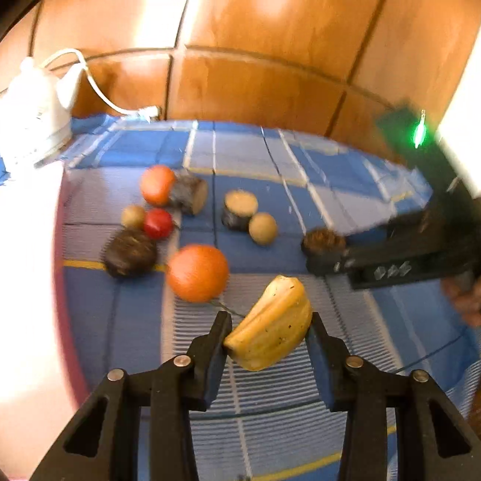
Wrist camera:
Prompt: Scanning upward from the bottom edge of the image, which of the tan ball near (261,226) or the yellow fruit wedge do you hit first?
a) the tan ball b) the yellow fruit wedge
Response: b

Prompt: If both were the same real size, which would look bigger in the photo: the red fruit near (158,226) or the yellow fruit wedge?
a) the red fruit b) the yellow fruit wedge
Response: b

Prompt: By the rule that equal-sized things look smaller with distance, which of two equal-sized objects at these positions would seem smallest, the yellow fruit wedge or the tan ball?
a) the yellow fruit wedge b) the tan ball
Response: b

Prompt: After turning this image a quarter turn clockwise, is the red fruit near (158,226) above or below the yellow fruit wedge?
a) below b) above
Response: b

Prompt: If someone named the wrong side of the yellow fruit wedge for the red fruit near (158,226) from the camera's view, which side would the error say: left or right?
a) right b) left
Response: a

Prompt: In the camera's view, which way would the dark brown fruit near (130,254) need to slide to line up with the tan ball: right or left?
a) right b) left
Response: a

